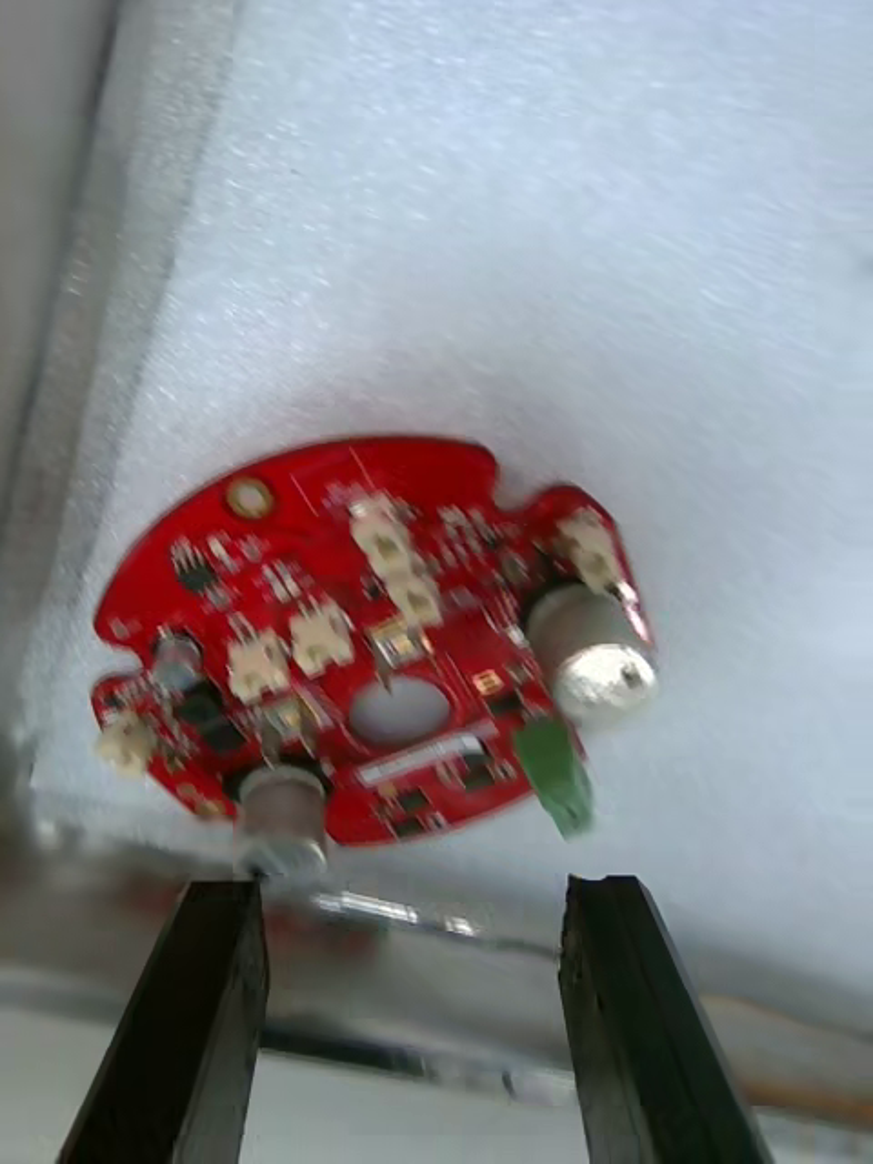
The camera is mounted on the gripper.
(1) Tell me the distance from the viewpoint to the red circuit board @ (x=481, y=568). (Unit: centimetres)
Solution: 10.9 centimetres.
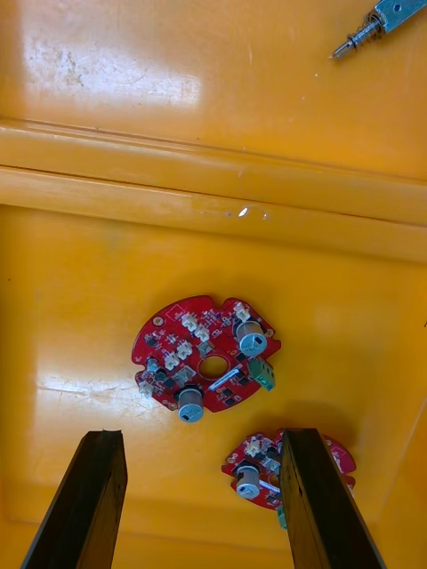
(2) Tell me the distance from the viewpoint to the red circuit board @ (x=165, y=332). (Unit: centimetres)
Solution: 21.4 centimetres.
